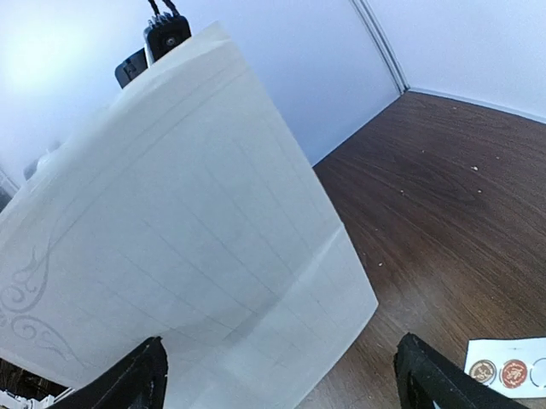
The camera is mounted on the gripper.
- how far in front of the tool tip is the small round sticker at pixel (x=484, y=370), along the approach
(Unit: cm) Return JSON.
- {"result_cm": 7}
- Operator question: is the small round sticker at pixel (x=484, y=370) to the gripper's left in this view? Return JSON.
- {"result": false}
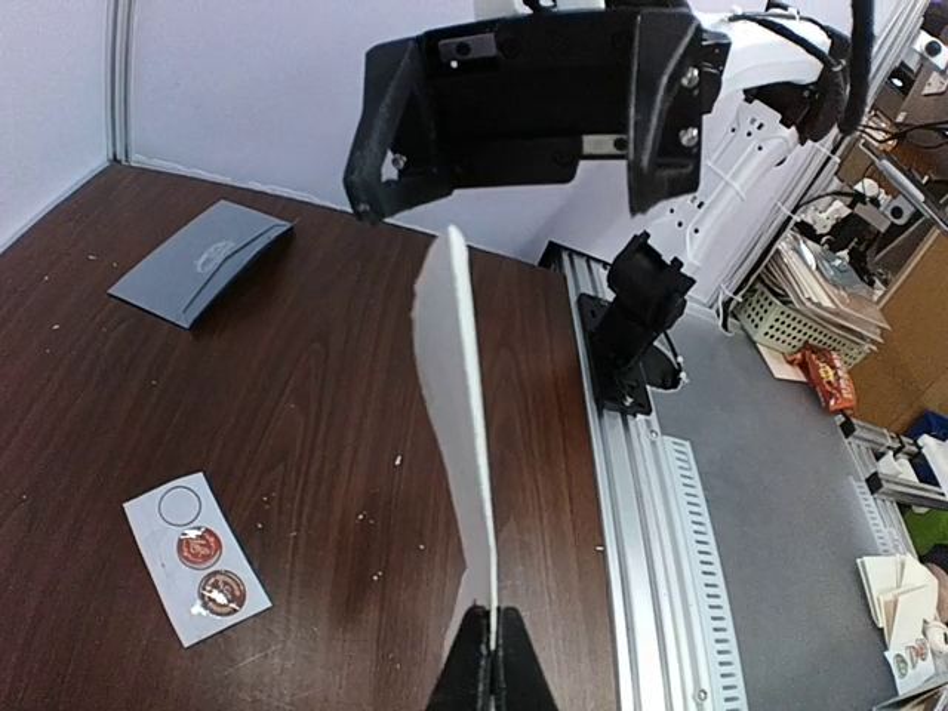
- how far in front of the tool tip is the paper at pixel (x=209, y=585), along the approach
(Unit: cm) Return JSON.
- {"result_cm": 12}
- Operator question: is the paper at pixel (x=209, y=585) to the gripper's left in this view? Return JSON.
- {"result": true}
